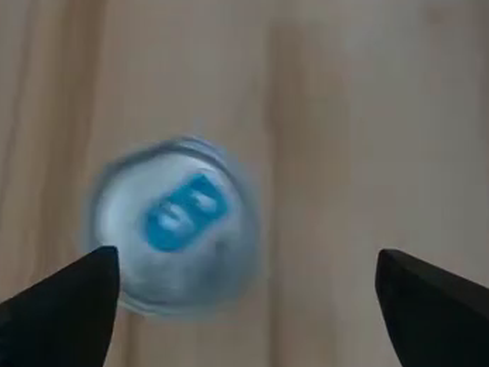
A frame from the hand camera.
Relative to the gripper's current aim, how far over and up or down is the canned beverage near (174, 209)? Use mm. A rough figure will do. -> 23 mm to the left and 7 mm up
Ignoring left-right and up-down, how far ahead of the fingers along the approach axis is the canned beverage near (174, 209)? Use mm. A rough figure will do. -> 25 mm
